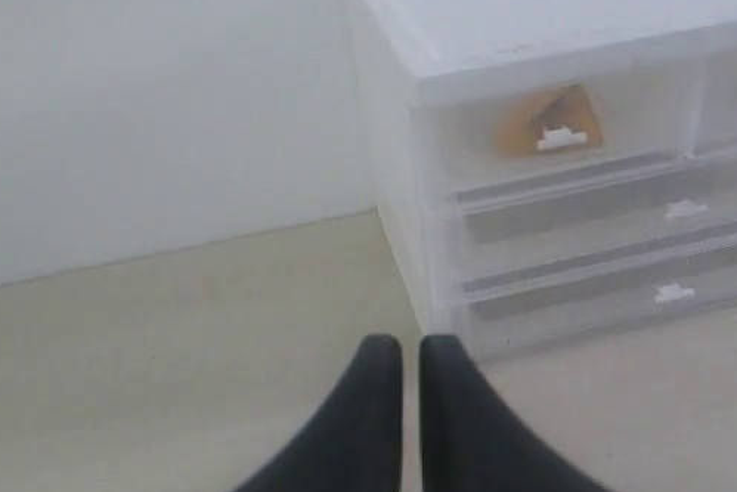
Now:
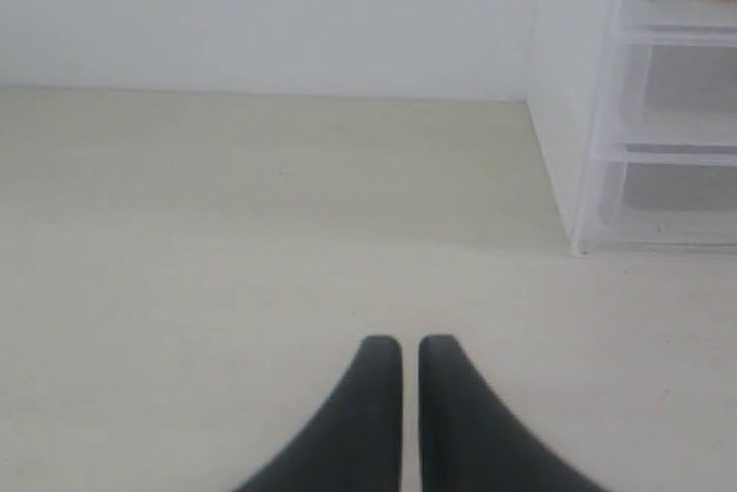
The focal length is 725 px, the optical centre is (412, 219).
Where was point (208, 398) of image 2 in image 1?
out of view
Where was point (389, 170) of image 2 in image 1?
[260, 325]
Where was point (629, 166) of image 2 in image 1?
[469, 305]
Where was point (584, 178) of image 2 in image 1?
[433, 320]
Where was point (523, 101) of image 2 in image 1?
[373, 208]
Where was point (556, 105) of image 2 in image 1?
[398, 235]
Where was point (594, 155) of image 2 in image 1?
[436, 303]
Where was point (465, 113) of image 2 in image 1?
[322, 235]
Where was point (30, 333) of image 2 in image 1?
out of view
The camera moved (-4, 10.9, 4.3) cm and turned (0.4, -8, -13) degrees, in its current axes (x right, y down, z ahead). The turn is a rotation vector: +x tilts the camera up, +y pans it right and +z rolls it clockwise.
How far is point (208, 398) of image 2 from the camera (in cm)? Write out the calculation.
Same point in image 1: out of view, so can't triangulate
Depth by eye ≈ 36.3 cm
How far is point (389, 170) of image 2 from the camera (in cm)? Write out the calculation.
Same point in image 1: (260, 325)
Lens distortion: small
Corrected for the turn = (260, 325) rotated by (-0.4, 8, 13) degrees = (342, 303)
Shift in y = 303 − 170 = 133 px
Pixels from centre = 303 − 219 = 84 px
Depth = (focal length × move down − pixels from centre × move ahead) / shift = (725 × 10.9 − 84 × 4.3) / 133 = (7902.5 − 361.2) / 133 = 7541.3 / 133 = 56.7 cm
